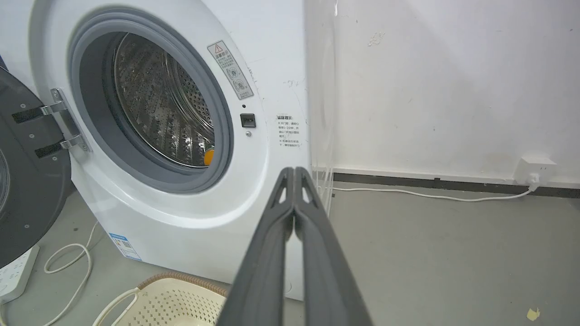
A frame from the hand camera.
The spot at (287,141) is at a depth of 314 mm.
The spot at (521,172) is at a depth of 737 mm.
The spot at (374,243) is at a depth of 684 mm.
The spot at (393,57) is at a depth of 683 mm.
The spot at (109,254) is at a depth of 732 mm.
The spot at (161,279) is at a depth of 479 mm.
The camera sees the spot at (225,48) at a depth of 292 mm.
The spot at (109,254) lies at a distance from the spot at (287,141) of about 817 mm.
